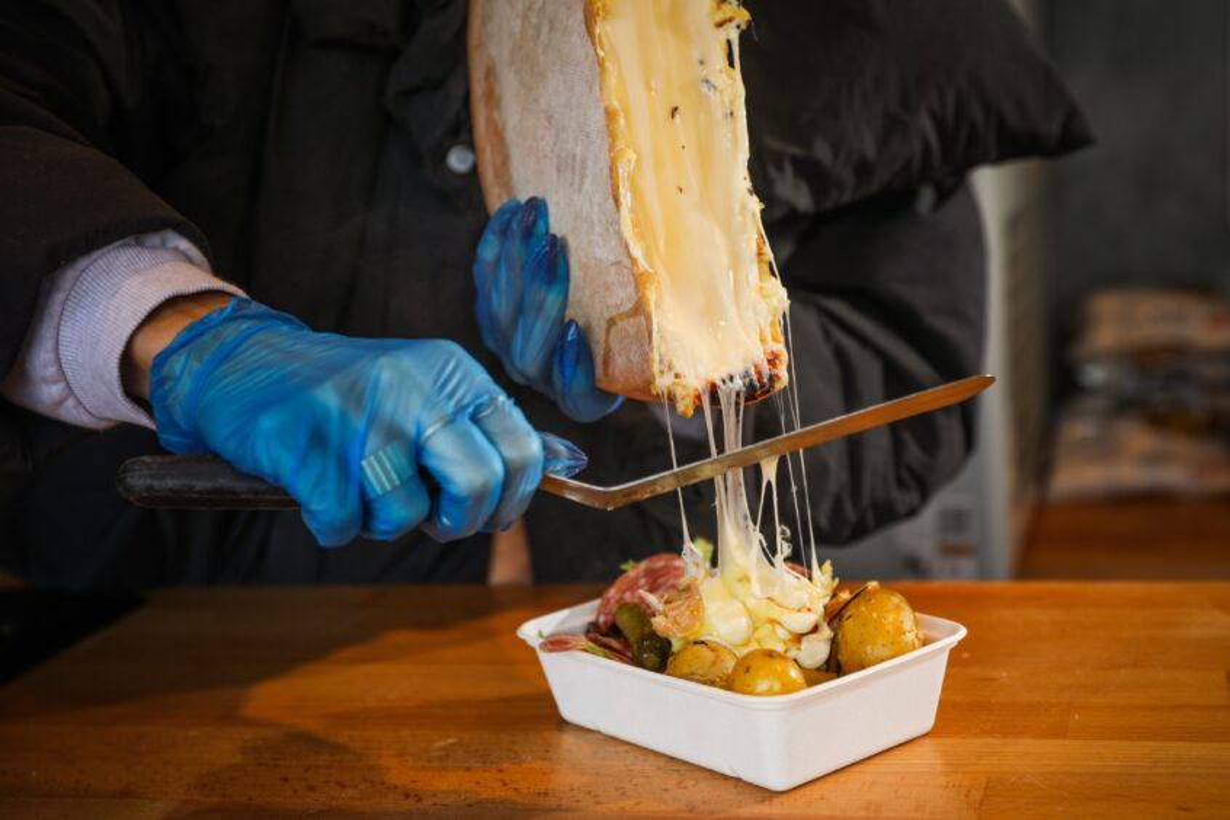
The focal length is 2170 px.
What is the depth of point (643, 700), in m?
0.90
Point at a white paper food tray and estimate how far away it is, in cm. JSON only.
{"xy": [748, 718], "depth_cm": 85.1}
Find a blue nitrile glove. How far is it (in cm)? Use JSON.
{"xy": [354, 425], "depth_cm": 83.6}
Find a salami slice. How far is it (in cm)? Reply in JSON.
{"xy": [637, 583], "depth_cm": 95.5}
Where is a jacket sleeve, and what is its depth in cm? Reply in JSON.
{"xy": [883, 351], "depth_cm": 112.6}
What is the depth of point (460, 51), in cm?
103.9
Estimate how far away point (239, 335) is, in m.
0.89
